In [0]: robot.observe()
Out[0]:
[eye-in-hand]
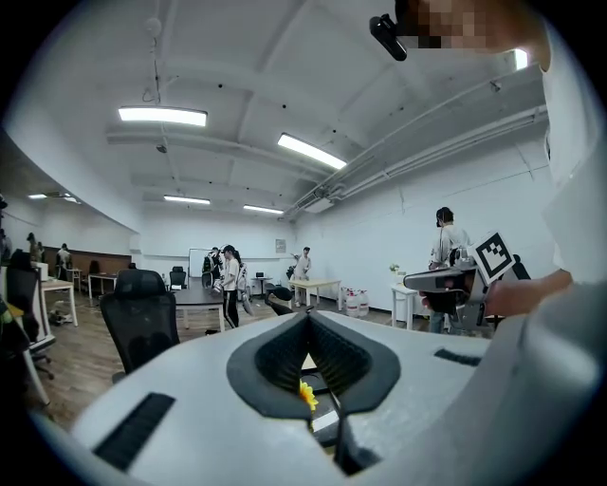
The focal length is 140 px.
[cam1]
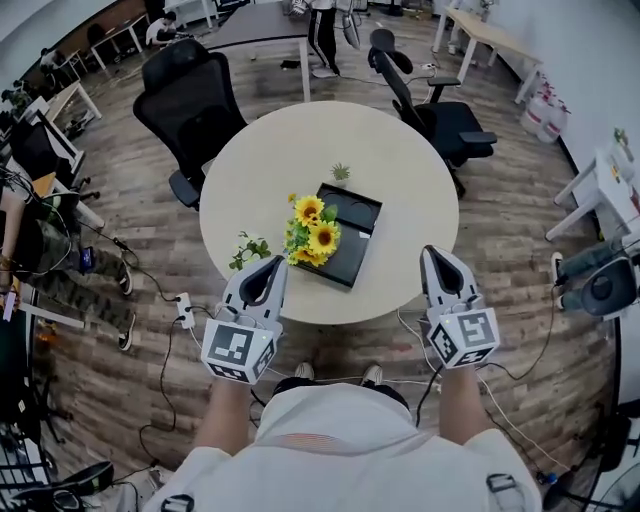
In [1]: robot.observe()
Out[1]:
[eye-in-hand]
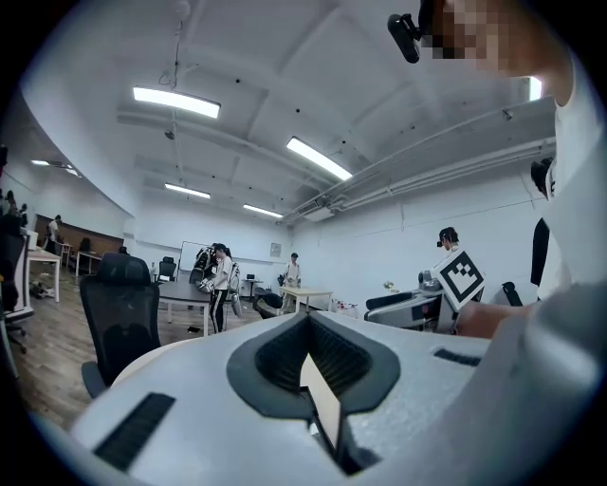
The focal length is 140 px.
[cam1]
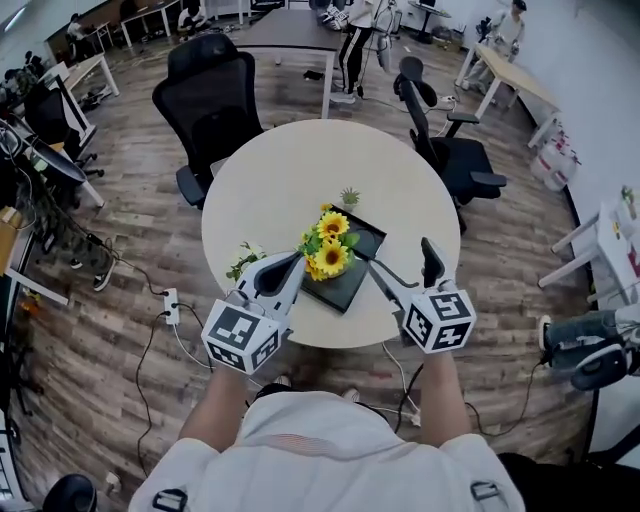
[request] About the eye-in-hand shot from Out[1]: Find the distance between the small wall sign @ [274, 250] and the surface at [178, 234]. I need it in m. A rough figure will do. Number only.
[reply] 3.6
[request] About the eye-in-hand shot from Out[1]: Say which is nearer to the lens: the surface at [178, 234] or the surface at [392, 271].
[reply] surface at [392, 271]
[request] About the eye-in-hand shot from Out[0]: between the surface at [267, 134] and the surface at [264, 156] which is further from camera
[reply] surface at [264, 156]
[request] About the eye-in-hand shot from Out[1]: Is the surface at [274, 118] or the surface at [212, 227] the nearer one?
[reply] surface at [274, 118]
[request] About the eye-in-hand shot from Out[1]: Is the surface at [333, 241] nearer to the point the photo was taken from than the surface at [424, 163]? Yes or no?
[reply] no
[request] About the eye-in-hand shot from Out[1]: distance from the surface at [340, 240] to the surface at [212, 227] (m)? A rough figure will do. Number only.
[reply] 4.3
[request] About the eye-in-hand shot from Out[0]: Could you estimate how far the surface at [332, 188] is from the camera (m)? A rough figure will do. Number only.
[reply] 3.7
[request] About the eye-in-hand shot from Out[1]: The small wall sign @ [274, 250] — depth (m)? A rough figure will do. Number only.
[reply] 5.8
